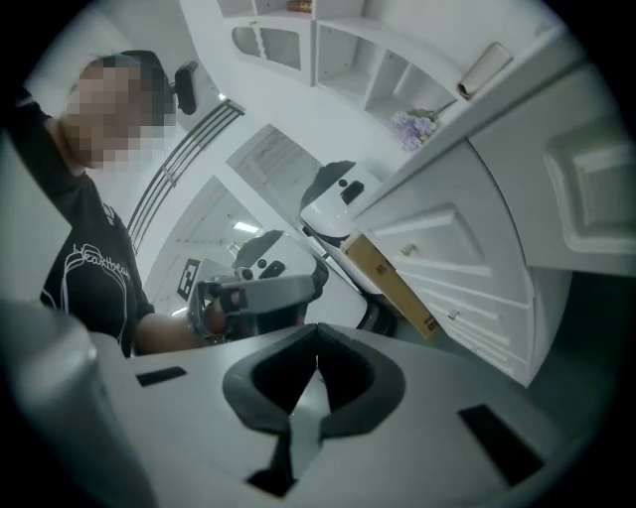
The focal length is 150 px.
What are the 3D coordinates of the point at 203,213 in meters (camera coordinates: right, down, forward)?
(-2.010, -0.681, 2.186)

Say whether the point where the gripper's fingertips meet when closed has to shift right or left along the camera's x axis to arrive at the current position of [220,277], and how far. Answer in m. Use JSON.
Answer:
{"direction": "left", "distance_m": 0.110}

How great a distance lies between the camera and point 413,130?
309 mm

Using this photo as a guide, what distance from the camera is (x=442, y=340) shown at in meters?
0.55

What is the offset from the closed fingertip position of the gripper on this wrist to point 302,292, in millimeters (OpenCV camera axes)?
(-7, -20, 18)

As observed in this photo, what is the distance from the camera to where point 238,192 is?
1.56 metres

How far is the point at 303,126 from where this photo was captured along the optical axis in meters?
1.14

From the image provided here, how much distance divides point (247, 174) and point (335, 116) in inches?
78.14

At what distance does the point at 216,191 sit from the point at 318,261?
2.27 metres

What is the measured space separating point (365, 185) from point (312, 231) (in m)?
0.51

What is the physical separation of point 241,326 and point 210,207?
290.4 cm

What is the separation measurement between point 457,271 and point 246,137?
231.5cm

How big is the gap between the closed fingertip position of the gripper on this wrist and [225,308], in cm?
9.6

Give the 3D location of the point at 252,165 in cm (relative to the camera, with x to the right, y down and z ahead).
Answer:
(-108.4, -144.2, 214.1)

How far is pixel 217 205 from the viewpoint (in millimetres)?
2347

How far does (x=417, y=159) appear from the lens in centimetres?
11.9

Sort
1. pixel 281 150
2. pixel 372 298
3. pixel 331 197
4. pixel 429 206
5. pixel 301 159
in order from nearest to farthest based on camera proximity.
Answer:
1. pixel 429 206
2. pixel 331 197
3. pixel 372 298
4. pixel 281 150
5. pixel 301 159

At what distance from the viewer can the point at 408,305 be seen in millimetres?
594

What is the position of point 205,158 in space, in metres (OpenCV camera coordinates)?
(-1.504, -1.255, 1.504)

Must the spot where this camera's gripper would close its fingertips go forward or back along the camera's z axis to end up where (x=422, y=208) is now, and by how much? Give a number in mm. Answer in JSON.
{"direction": "forward", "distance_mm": 66}

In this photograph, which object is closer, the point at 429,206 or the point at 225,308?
the point at 225,308

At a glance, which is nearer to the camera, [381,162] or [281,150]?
[381,162]

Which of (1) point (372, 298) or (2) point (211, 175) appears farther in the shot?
(2) point (211, 175)

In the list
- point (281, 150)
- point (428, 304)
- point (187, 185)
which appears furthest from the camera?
point (281, 150)

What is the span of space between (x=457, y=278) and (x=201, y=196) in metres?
2.45

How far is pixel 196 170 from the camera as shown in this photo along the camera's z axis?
4.945ft

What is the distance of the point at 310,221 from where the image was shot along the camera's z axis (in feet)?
3.26
